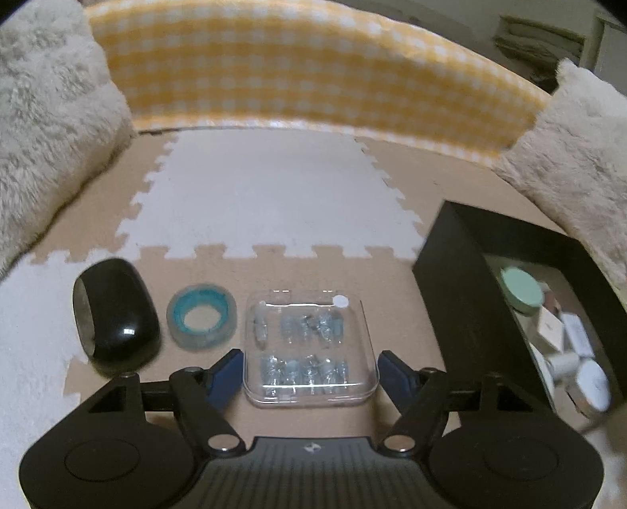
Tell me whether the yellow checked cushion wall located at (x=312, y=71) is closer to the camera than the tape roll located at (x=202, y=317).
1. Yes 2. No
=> 2.
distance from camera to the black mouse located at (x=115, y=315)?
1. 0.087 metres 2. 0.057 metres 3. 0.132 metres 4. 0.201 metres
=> 3.
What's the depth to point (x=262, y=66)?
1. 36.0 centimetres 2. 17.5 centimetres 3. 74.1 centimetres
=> 1.
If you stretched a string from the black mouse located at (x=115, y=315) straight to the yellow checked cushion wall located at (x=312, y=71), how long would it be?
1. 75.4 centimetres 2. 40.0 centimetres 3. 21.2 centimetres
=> 2.
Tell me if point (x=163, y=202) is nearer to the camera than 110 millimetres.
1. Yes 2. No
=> 2.
